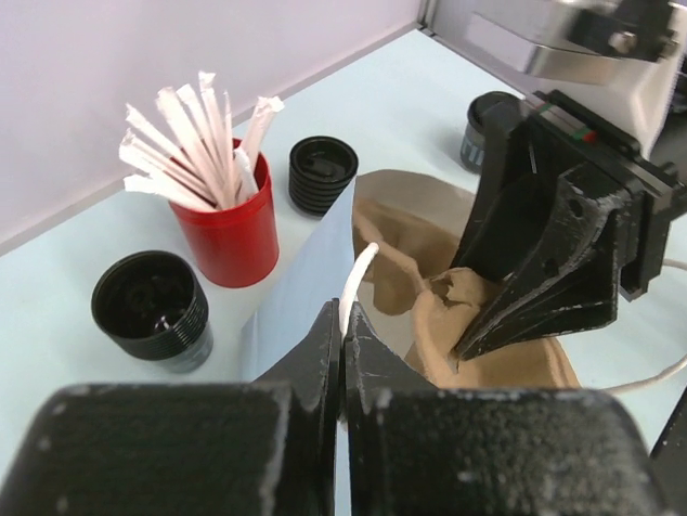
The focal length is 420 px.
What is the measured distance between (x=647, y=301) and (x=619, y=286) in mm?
452

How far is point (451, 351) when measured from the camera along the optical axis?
0.23 meters

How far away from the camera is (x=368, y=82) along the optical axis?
75.9 centimetres

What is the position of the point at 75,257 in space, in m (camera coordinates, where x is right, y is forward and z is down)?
(-0.341, 0.536, -0.001)

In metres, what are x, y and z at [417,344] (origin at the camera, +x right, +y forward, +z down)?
(0.033, 0.187, 0.038)

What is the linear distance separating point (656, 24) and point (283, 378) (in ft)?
0.47

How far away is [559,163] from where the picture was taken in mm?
181

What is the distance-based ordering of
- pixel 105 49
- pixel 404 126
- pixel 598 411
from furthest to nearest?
pixel 404 126, pixel 105 49, pixel 598 411

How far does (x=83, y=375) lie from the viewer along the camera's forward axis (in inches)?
18.11

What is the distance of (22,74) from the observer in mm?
447

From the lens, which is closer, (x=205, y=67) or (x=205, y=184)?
(x=205, y=184)

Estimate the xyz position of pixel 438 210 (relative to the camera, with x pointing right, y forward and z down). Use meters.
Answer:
(0.063, 0.283, -0.032)

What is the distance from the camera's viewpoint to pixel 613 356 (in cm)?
52.0

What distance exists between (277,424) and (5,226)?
25.94 inches

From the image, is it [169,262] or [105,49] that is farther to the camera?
[105,49]

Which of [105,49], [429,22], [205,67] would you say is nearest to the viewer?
[105,49]

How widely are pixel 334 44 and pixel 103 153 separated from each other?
1.447 feet

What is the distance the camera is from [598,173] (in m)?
0.15

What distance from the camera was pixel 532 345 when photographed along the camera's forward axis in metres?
0.23

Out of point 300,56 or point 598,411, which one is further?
point 300,56

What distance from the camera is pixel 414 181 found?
0.896 ft

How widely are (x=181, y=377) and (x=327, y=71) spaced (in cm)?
58.8

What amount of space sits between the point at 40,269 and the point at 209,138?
0.930ft
